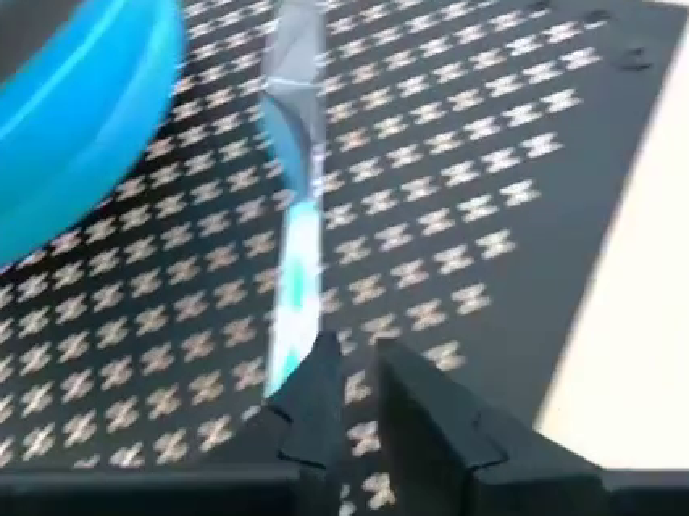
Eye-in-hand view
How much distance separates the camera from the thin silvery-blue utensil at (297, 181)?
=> About 13.8 centimetres.
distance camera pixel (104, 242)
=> About 13.9 centimetres.
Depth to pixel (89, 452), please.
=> About 11.3 centimetres.
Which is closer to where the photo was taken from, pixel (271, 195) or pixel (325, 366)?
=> Pixel (325, 366).
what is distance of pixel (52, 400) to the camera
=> About 12.0 centimetres.
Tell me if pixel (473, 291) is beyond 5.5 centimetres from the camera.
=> Yes.
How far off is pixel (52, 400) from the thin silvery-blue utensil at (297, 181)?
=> About 8.2 centimetres.
